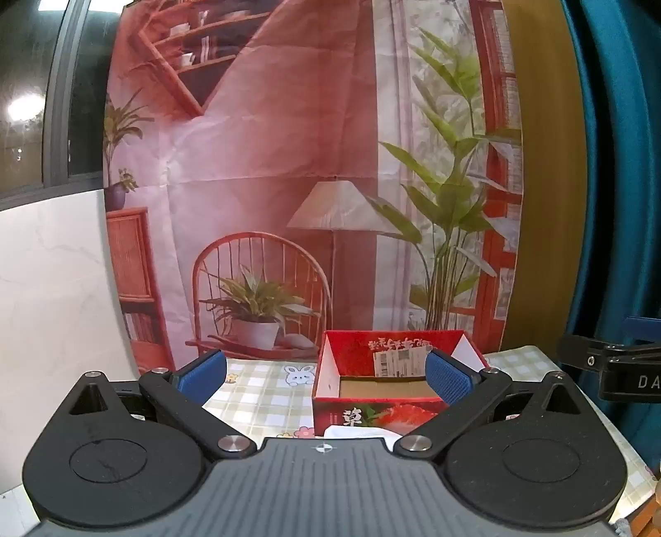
Input: Please report the distance between the lens and point x=204, y=221.
a: 37.5 centimeters
b: 78.6 centimeters
c: 345.1 centimeters
d: 164.7 centimeters
Output: b
Input: Give the depth of point x=277, y=212 relative to the camera.
a: 75.8 centimeters
b: 117.1 centimeters
c: 49.0 centimeters
Output: a
Input: Measure point x=277, y=212 to point x=78, y=289, straight line.
a: 170.8 centimeters
b: 36.3 centimeters
c: 78.8 centimeters
Output: c
Input: Find the depth of point x=561, y=313.
a: 132.1 centimeters
b: 75.9 centimeters
c: 43.6 centimeters
Output: b
Input: Check the photo: how much farther is point x=77, y=288 than point x=407, y=75?
a: 10.4 centimeters
b: 4.9 centimeters
c: 2.3 centimeters
d: 22.1 centimeters
Output: d
Input: If I'm looking through this camera, how far away is point x=266, y=279?
a: 33.7 centimeters
b: 81.3 centimeters
c: 52.3 centimeters
Output: b
